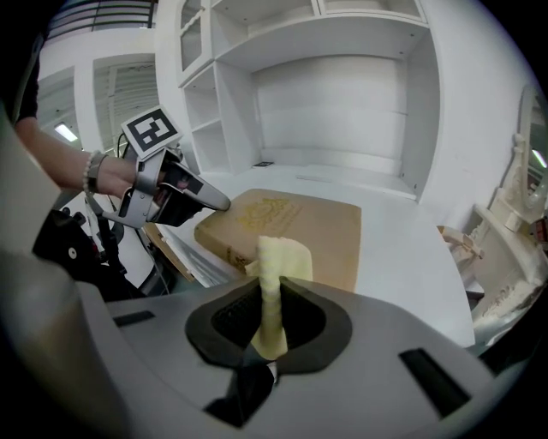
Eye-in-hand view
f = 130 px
cloth (x, y) ... (x=278, y=262)
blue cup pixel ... can't see any blue cup
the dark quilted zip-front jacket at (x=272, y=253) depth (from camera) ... no dark quilted zip-front jacket visible
measured depth of the point at (x=282, y=221) ... 175 millimetres
